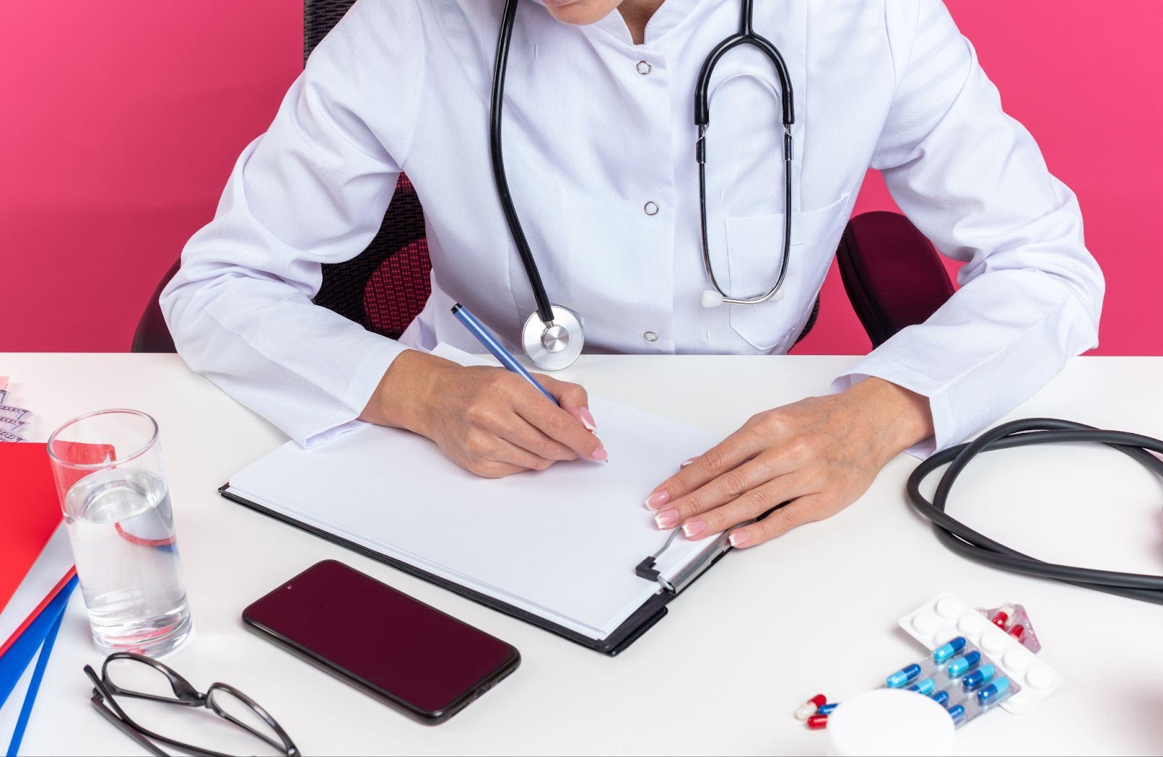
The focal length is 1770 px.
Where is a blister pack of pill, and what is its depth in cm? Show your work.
Position in the image: (988, 642)
Opposite edges: (920, 606), (1052, 692)
Span in pixels = sqrt((1052 - 920)**2 + (692 - 606)**2) = 158 px
Actual span ~ 9.1 cm
Distance = focal length * actual span / span in pixels = 1770 * 9.1 / 158 = 101.9 cm
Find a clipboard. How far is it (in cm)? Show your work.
Position in the image: (505, 524)
Opposite edges: (230, 482), (725, 551)
Span in pixels = sqrt((725 - 230)**2 + (551 - 482)**2) = 500 px
Actual span ~ 32.0 cm
Distance = focal length * actual span / span in pixels = 1770 * 32.0 / 500 = 113.3 cm
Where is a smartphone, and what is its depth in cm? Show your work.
Position in the image: (381, 640)
Opposite edges: (263, 598), (496, 683)
Span in pixels = sqrt((496 - 263)**2 + (683 - 598)**2) = 248 px
Actual span ~ 14.5 cm
Distance = focal length * actual span / span in pixels = 1770 * 14.5 / 248 = 103.5 cm
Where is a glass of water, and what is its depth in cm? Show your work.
Position in the image: (121, 530)
Opposite edges: (96, 414), (151, 656)
Span in pixels = sqrt((151 - 96)**2 + (656 - 414)**2) = 248 px
Actual span ~ 14.4 cm
Distance = focal length * actual span / span in pixels = 1770 * 14.4 / 248 = 102.8 cm
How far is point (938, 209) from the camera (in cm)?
142.3
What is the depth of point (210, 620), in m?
1.065
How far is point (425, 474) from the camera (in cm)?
118.9
